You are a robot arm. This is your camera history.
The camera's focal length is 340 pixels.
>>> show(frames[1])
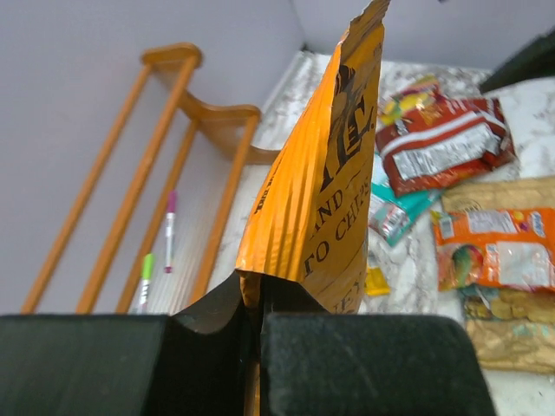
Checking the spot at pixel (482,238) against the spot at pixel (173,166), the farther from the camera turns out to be the spot at pixel (173,166).
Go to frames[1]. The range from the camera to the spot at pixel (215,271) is 66.3 cm.
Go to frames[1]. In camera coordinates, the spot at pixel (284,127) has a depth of 76.8 cm.
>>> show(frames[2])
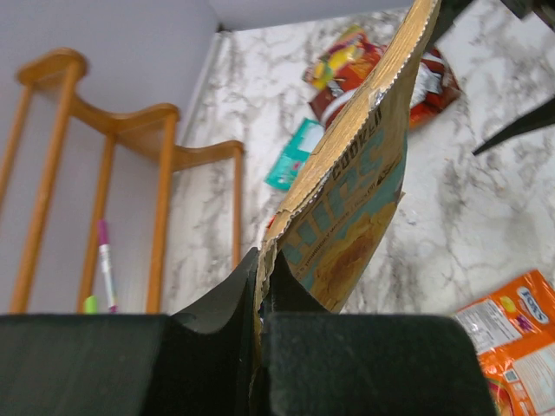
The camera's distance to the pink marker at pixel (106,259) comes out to 46.7 cm.
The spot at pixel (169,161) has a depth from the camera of 48.7 cm.
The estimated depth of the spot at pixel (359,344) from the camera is 3.2 cm.
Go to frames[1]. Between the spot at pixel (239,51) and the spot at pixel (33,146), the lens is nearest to the spot at pixel (33,146).
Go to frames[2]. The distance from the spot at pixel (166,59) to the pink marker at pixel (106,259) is 42.8 cm.
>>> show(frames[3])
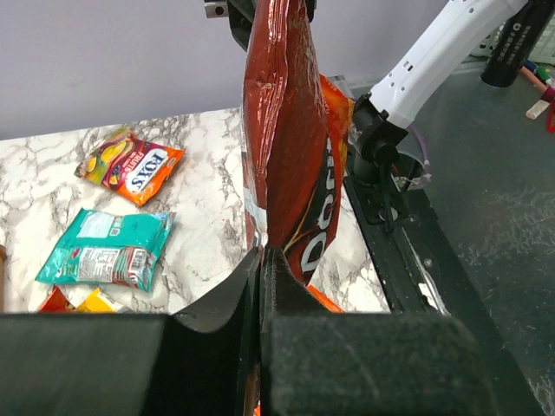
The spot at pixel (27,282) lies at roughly 50.5 cm from the camera.
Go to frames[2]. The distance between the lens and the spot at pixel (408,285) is 46.0 cm.
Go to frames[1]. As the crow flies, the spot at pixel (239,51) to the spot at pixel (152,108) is 25.6 cm.
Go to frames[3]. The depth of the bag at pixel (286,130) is 11.7 cm.
